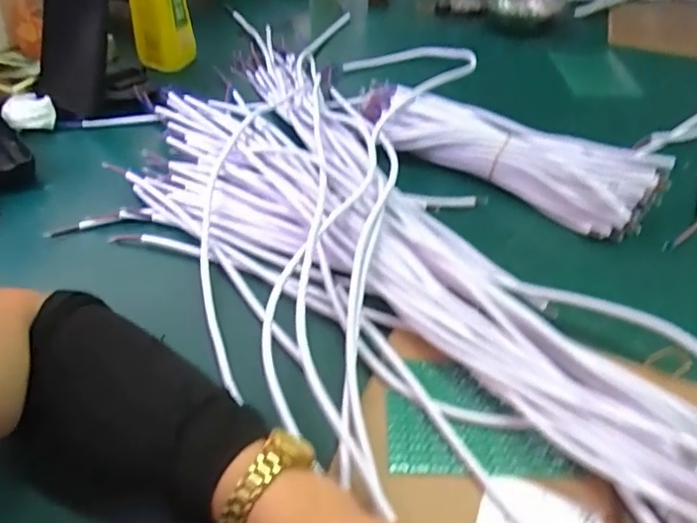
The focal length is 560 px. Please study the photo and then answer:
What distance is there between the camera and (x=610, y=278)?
49.5cm

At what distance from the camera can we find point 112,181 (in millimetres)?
533

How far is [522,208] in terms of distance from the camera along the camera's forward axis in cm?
54.2

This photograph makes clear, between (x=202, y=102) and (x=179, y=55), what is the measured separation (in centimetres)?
17.0

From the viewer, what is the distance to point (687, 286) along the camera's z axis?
1.593 feet

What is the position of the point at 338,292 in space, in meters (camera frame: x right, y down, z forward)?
(-0.008, 0.025, 0.445)

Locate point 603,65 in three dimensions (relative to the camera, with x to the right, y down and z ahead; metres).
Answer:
(0.357, -0.275, 0.786)

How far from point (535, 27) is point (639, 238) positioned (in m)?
0.436

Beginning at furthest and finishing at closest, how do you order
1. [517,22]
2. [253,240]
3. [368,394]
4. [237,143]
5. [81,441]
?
[517,22] > [237,143] > [253,240] > [368,394] > [81,441]

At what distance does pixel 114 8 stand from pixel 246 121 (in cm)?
35.5

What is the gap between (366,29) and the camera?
83.6 centimetres

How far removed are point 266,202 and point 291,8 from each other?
55.9 centimetres

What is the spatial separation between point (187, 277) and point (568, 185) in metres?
0.357

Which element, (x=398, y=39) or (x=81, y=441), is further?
(x=398, y=39)

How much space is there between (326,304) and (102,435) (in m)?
0.179

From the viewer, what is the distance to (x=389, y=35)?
85.9 centimetres

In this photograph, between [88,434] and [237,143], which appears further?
[237,143]

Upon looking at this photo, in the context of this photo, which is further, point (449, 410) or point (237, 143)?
point (237, 143)

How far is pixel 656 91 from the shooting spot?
0.775m

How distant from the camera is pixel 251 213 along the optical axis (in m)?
0.501

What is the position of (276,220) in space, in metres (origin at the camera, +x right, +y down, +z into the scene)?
(-0.063, -0.036, 0.492)

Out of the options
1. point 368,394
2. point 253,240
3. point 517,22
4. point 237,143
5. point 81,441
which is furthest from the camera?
point 517,22

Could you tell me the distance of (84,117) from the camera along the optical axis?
0.613 m
